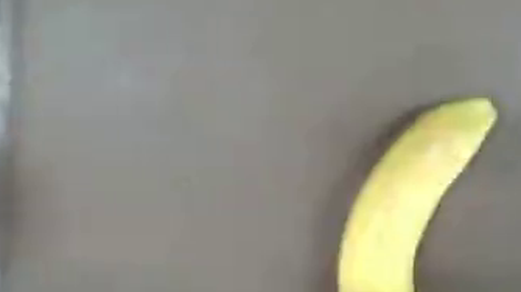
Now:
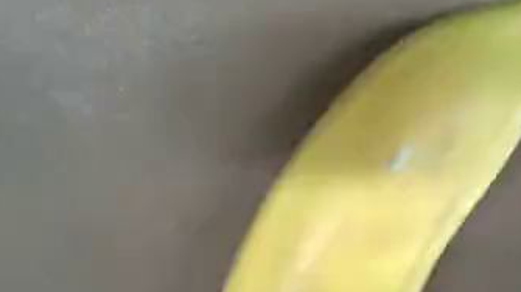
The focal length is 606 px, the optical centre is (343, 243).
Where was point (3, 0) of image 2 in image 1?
[273, 75]
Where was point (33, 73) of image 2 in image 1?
[281, 104]
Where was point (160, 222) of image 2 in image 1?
[328, 170]
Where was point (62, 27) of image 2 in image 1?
[296, 86]
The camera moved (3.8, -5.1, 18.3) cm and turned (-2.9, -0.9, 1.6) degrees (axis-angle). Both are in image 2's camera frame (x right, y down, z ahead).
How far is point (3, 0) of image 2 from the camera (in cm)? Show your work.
Same point in image 1: (273, 75)
Lens distortion: small
Without the rotation = (273, 75) rotated by (2.9, 0.9, -1.6) degrees = (276, 44)
Shift in x = 276 - 3 = 273 px
Pixels from centre = 276 - 343 = -67 px
Depth = (focal length · move right - pixels from centre · move ahead) / shift = (606 · 3.8 - (-67) · 18.3) / 273 = (2302.8 - (-1226.1)) / 273 = 3528.9 / 273 = 12.9 cm
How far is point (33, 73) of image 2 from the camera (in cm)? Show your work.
Same point in image 1: (281, 104)
Lens distortion: small
Without the rotation = (281, 104) rotated by (2.9, 0.9, -1.6) degrees = (286, 73)
Shift in x = 286 - 33 = 253 px
Pixels from centre = 286 - 343 = -57 px
Depth = (focal length · move right - pixels from centre · move ahead) / shift = (606 · 3.8 - (-57) · 18.3) / 253 = (2302.8 - (-1043.1)) / 253 = 3345.9 / 253 = 13.2 cm
